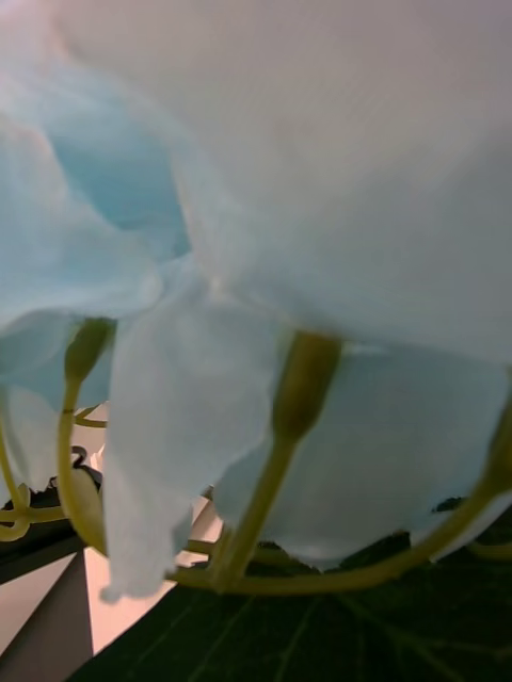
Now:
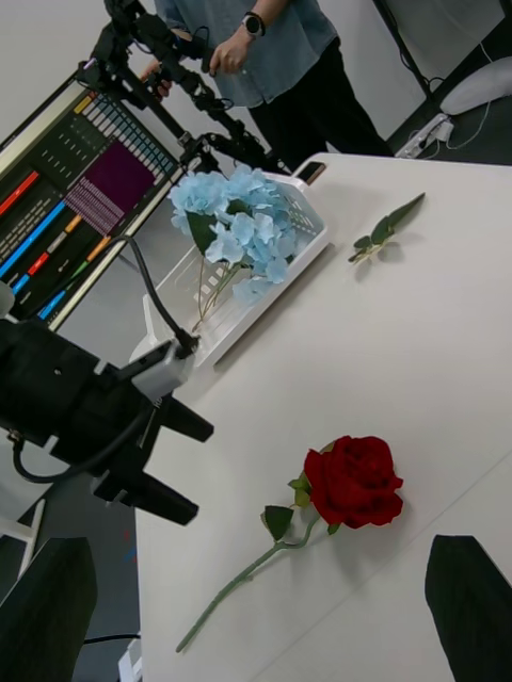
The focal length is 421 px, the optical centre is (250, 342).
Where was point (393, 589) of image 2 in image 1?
out of view
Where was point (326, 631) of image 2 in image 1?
out of view
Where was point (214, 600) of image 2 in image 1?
out of view
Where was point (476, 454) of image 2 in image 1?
out of view
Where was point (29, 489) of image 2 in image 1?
out of view
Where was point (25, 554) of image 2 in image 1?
out of view
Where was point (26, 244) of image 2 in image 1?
out of view
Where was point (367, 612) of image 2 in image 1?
out of view
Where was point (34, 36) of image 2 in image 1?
out of view
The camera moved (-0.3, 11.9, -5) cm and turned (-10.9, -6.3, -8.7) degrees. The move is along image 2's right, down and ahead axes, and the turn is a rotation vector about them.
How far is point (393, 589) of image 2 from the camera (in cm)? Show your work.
Same point in image 1: out of view, so can't triangulate
Estimated depth ≈ 33.0 cm
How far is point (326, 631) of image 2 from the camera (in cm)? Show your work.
Same point in image 1: out of view, so can't triangulate
Estimated depth ≈ 34.8 cm
